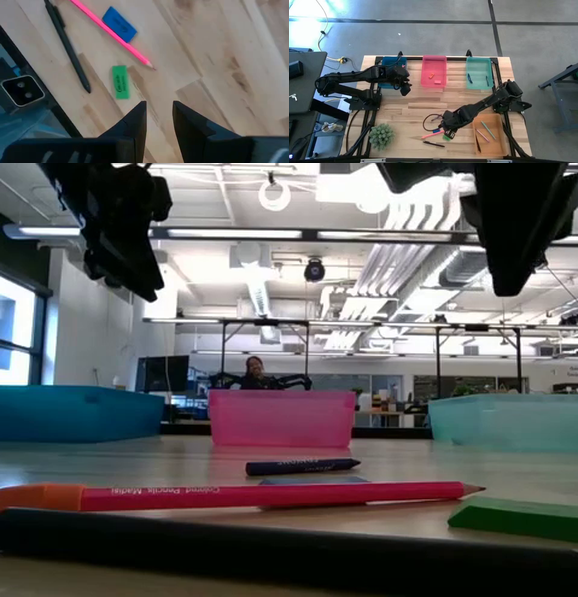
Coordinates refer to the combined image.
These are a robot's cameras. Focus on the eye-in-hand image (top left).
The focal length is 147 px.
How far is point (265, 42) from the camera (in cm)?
17.4
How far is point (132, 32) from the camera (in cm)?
19.3
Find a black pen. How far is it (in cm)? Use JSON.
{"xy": [67, 43], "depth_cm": 21.3}
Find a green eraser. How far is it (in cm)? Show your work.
Pixel: (120, 81)
Endpoints: (118, 65), (123, 98)
Size in pixels = √((123 - 118)² + (98 - 65)²) = 33 px
True size ≈ 5.1 cm
Depth = focal length × true size / size in pixels = 147 × 5.1 / 33 = 22.7 cm
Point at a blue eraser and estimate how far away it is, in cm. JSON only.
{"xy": [120, 23], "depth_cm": 19.3}
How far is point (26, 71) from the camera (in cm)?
23.7
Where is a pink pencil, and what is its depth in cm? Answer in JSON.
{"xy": [110, 33], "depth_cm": 19.7}
